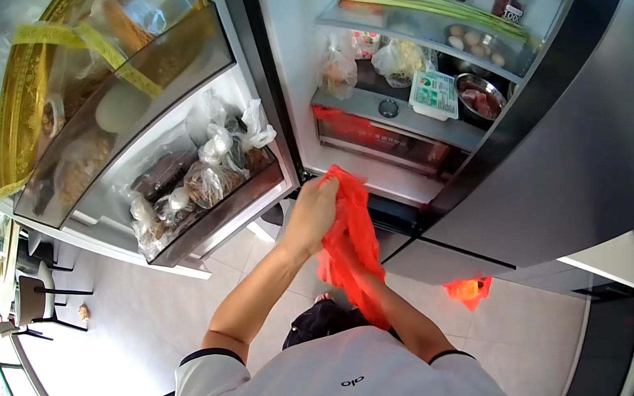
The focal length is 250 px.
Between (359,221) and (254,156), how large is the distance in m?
0.20

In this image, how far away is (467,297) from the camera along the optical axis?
113.5 centimetres

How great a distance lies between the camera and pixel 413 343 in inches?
14.94

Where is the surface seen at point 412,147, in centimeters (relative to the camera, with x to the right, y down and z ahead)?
(23.8, -12.7, 59.5)

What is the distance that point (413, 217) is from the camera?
725mm

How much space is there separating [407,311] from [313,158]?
0.48 m

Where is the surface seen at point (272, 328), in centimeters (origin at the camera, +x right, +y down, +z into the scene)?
(-26.8, 76.7, 133.3)

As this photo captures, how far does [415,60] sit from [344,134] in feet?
0.86

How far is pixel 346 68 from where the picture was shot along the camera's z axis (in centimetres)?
49.8

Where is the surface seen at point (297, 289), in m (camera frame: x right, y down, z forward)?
(-0.106, 0.497, 1.313)

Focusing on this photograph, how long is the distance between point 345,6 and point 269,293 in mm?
604

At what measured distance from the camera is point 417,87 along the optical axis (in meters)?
0.49

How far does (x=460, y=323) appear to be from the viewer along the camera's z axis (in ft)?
3.92

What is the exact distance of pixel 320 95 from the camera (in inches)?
21.17

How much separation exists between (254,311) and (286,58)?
1.343 feet

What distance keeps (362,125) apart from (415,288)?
1.18 metres

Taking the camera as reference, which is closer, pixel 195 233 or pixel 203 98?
pixel 203 98

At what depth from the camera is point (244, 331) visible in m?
0.33

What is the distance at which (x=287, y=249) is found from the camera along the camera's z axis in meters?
0.30
